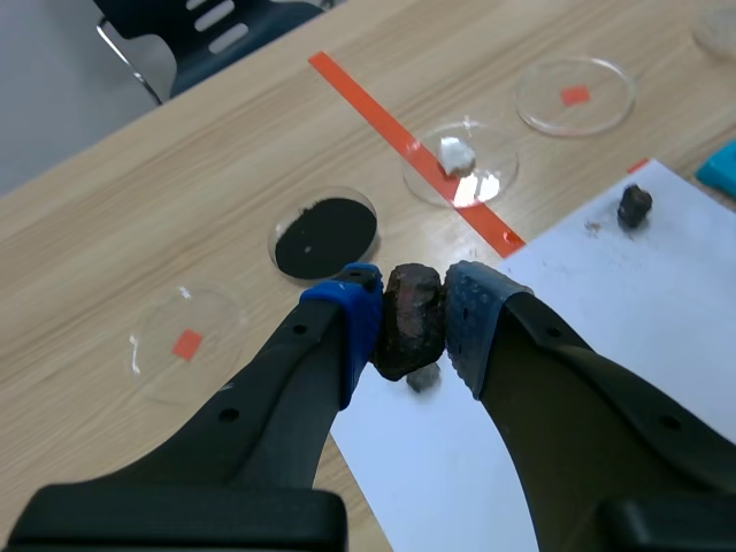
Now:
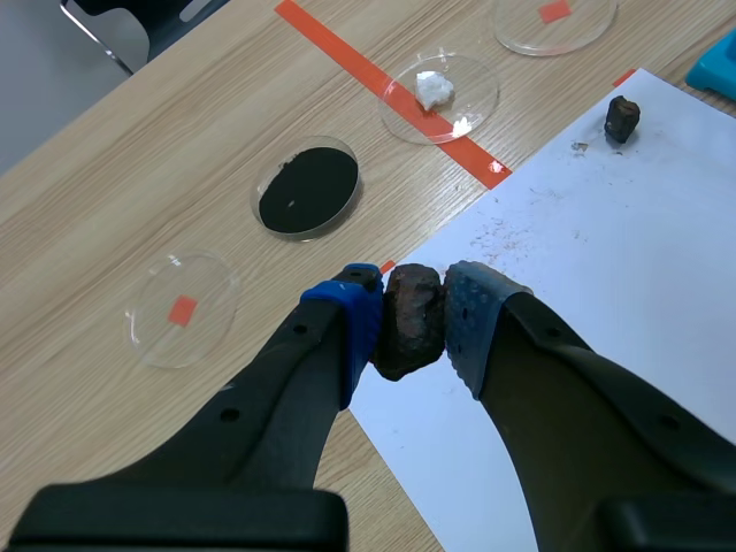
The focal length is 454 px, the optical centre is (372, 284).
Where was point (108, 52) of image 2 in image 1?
[137, 74]
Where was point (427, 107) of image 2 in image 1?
[448, 171]
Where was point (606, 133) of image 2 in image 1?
[619, 218]
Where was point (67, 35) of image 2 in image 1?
[99, 54]
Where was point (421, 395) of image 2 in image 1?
[422, 458]
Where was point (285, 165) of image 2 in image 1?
[305, 210]
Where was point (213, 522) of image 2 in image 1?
on the gripper
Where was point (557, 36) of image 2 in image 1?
[576, 119]
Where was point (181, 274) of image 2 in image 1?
[189, 307]
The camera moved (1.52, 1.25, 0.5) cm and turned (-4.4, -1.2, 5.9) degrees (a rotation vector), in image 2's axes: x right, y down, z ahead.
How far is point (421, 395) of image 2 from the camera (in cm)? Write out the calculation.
In image 1: (422, 458)
Lens distortion: small
Corrected for the turn = (422, 458) rotated by (4.4, 1.2, -5.9) degrees = (446, 413)
Shift in x = 446 - 421 = 25 px
Pixels from centre = 446 - 372 = 74 px
Depth = (focal length * move right - pixels from centre * move ahead) / shift = (454 * 1.52 - 74 * 0.5) / 25 = (690.08 - 37) / 25 = 653.08 / 25 = 26.1 cm
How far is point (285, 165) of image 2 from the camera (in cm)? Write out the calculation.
In image 1: (305, 210)
Lens distortion: small
Corrected for the turn = (305, 210) rotated by (4.4, 1.2, -5.9) degrees = (305, 181)
Shift in x = 305 - 285 = 20 px
Pixels from centre = 305 - 372 = -67 px
Depth = (focal length * move right - pixels from centre * move ahead) / shift = (454 * 1.52 - (-67) * 0.5) / 20 = (690.08 - (-33.5)) / 20 = 723.58 / 20 = 36.2 cm
